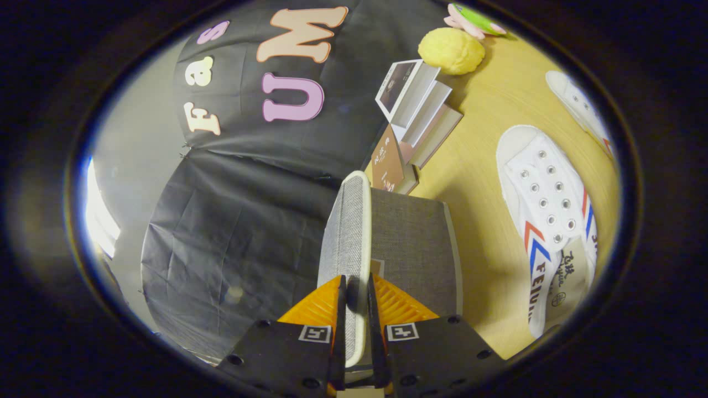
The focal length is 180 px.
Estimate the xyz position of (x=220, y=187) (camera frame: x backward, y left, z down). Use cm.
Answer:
(-83.6, 80.3, -12.8)

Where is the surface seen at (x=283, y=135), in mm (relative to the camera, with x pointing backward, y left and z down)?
(-855, 405, -441)

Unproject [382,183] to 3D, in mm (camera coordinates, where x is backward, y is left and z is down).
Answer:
(-492, -66, -72)

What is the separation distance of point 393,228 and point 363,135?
77.5 centimetres

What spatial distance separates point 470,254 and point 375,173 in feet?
1.350

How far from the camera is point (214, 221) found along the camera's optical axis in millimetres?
742

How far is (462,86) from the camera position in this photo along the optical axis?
0.246m

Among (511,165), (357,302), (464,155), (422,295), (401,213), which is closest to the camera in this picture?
(357,302)

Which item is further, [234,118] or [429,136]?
[234,118]

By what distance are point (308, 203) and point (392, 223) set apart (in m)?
0.794

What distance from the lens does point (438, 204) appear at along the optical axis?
27.2cm

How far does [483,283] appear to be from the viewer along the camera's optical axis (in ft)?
0.577

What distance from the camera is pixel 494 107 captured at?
184 mm

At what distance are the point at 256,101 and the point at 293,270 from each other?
0.955 m

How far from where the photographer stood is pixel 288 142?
90.0 cm

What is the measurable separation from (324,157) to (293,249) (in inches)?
23.54

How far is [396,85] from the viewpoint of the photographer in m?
0.318

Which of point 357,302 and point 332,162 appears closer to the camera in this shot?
point 357,302

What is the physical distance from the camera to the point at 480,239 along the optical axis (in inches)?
8.14

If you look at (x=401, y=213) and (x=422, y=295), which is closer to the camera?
(x=422, y=295)

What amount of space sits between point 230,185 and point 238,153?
272 mm

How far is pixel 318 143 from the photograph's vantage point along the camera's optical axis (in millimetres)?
911

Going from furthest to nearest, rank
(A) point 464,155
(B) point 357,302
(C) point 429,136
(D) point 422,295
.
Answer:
(C) point 429,136
(A) point 464,155
(D) point 422,295
(B) point 357,302
